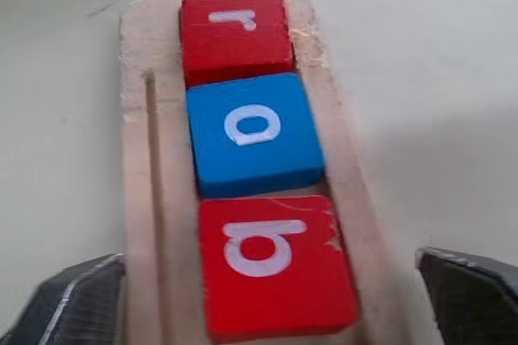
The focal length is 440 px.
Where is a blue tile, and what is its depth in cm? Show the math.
Location: (254, 132)
Endpoints: (193, 144), (314, 126)
Size in the image = √((314 - 193)² + (144 - 126)²) = 122 px
Physical size ≈ 3.1 cm
Distance = focal length × physical size / size in the image = 440 × 3.1 / 122 = 11.2 cm
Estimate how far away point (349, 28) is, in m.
0.13
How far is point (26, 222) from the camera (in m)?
0.11
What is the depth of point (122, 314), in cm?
9.9
